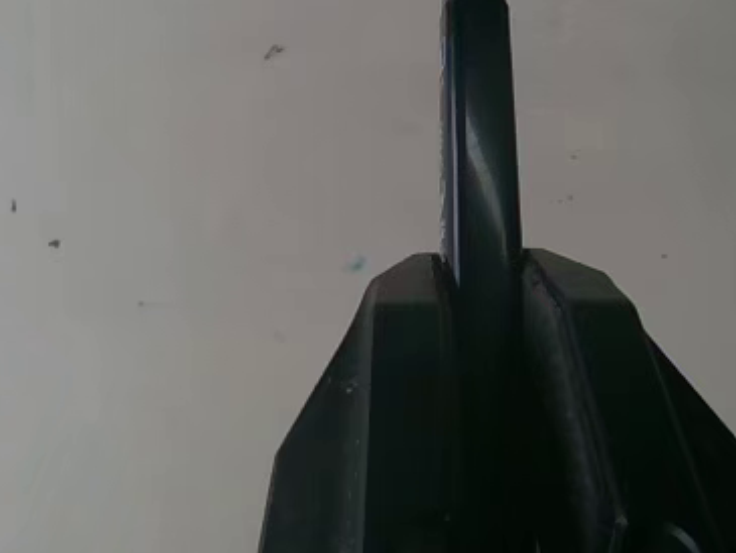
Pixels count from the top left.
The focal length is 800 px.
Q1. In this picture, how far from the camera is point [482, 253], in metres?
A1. around 0.090 m

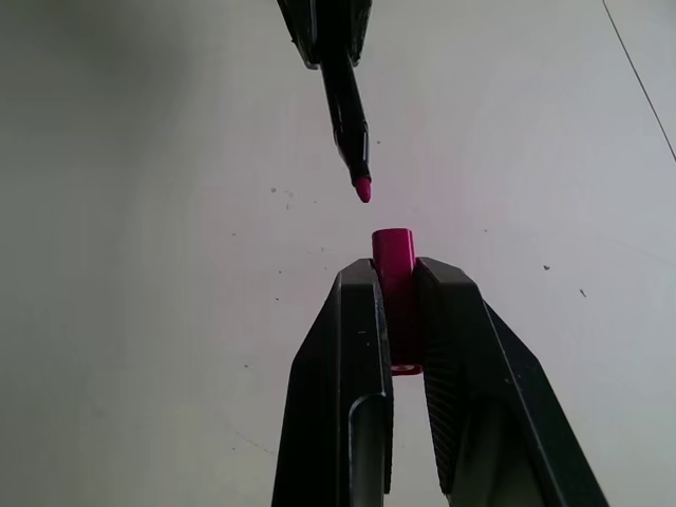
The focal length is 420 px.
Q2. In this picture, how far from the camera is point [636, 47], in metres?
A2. around 0.289 m

